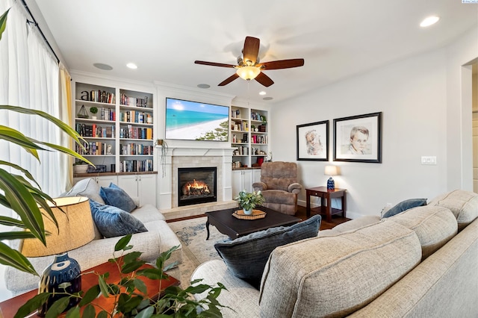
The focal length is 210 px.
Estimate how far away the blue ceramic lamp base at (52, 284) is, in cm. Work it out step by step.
Endpoints: (65, 252), (65, 311)
Actual size ≈ 23.2 cm
Apparent size = 311 − 252 = 59 px
Depth = focal length × actual size / apparent size = 210 × 23.2 / 59 = 82.6 cm
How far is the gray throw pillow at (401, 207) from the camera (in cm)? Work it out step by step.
Endpoints: (383, 214), (427, 199)
Actual size ≈ 39.8 cm
Apparent size = √((427 − 383)² + (214 − 199)²) = 46 px
Depth = focal length × actual size / apparent size = 210 × 39.8 / 46 = 181.7 cm
